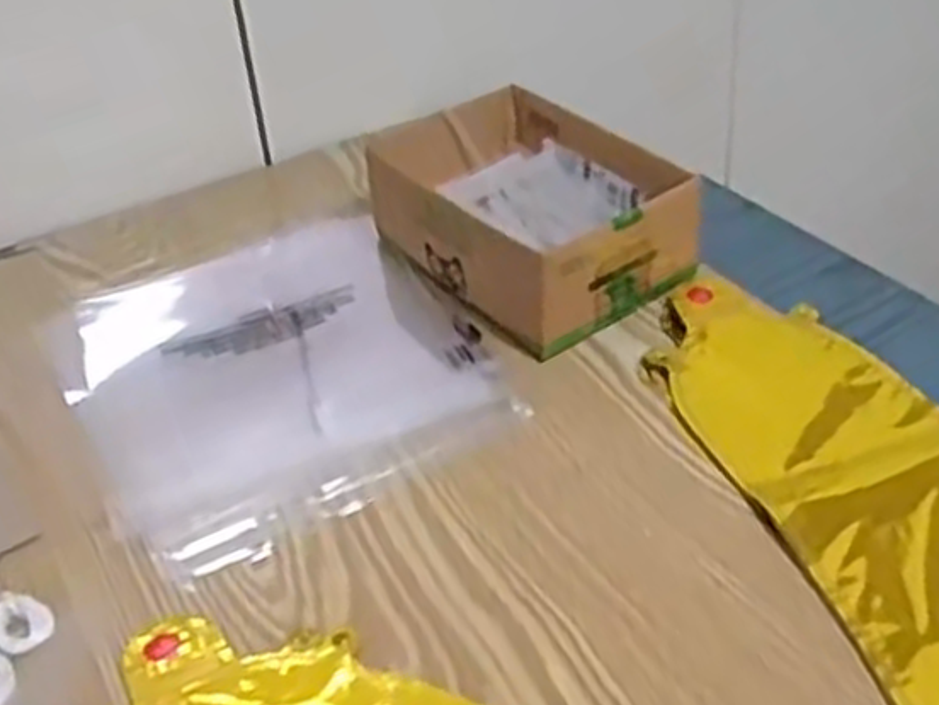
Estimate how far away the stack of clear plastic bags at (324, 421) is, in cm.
61.0
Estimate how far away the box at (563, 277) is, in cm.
67.3
